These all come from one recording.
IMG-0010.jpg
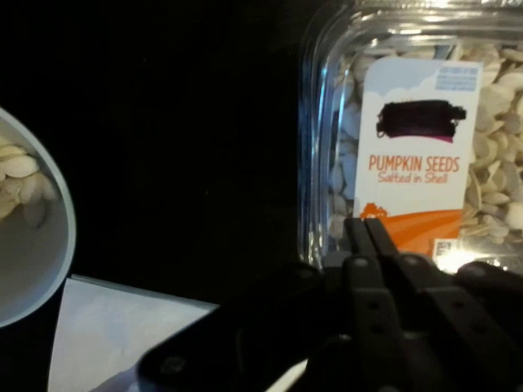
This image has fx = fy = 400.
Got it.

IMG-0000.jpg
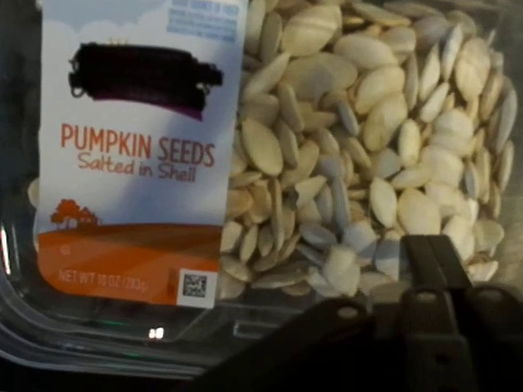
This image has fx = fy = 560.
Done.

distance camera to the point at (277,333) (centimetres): 11
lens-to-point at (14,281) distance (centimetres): 24
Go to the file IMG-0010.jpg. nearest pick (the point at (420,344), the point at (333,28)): point at (420,344)
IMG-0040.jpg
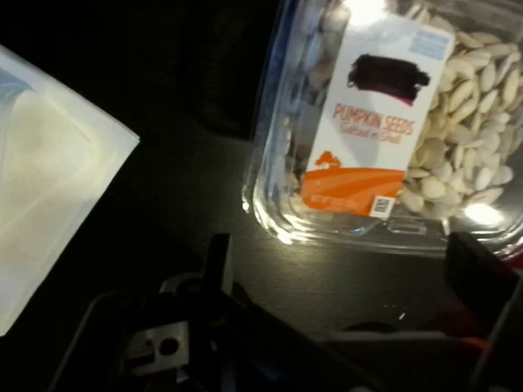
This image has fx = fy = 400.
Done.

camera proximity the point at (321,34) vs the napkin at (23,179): point at (321,34)
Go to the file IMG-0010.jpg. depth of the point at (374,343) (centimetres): 8
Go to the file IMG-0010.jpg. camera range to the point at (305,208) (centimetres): 19
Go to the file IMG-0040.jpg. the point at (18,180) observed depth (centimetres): 22
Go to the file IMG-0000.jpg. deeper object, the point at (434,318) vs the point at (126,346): point at (126,346)
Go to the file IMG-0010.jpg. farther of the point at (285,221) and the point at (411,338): point at (285,221)
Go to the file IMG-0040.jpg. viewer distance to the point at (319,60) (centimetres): 17
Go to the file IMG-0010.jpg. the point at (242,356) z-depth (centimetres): 9
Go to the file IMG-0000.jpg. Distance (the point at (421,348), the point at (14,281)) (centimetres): 19
